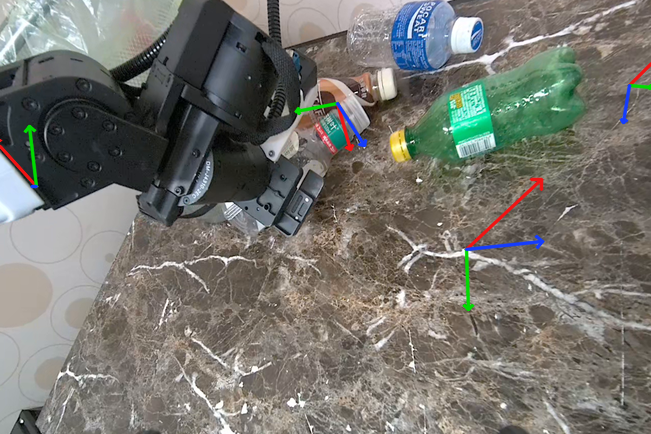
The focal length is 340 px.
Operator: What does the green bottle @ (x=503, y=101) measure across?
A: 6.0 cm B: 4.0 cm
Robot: A
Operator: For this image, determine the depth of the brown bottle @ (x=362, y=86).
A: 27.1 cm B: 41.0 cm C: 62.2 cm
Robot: B
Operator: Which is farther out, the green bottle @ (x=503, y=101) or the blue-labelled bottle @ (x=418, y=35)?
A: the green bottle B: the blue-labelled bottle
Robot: B
